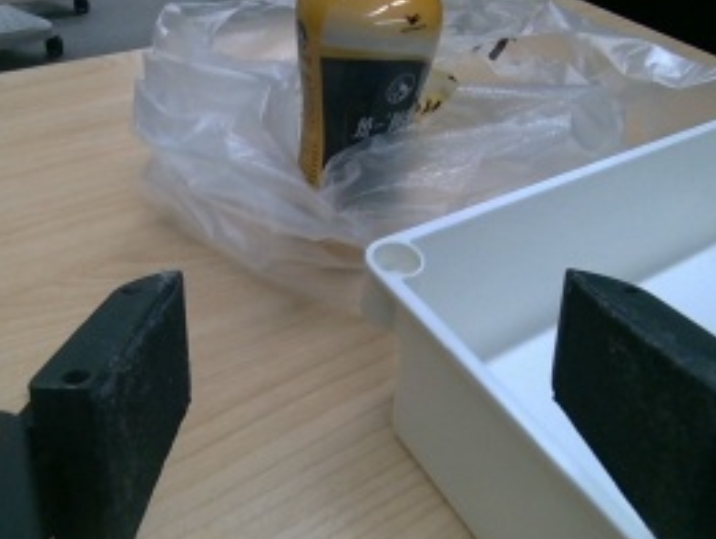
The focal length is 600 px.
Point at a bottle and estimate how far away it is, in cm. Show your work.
Pixel: (367, 50)
Opposite edges: (301, 67), (430, 67)
Apparent size = 430 - 301 = 129 px
True size ≈ 5.1 cm
Depth = focal length * true size / apparent size = 600 * 5.1 / 129 = 23.7 cm
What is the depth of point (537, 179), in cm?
22.8
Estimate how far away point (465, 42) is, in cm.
37.0
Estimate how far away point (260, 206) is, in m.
0.216
